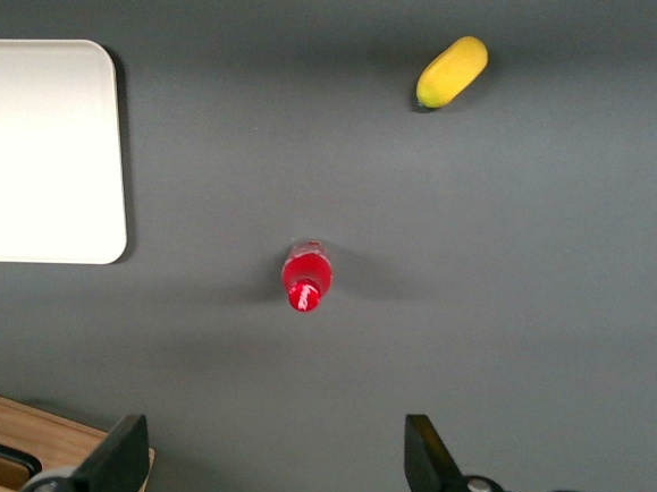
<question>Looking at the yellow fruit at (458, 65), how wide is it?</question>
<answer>4.5 centimetres</answer>
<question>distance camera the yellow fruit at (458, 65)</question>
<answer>45.5 centimetres</answer>
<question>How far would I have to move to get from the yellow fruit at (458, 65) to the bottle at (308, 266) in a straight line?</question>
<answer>26.8 centimetres</answer>
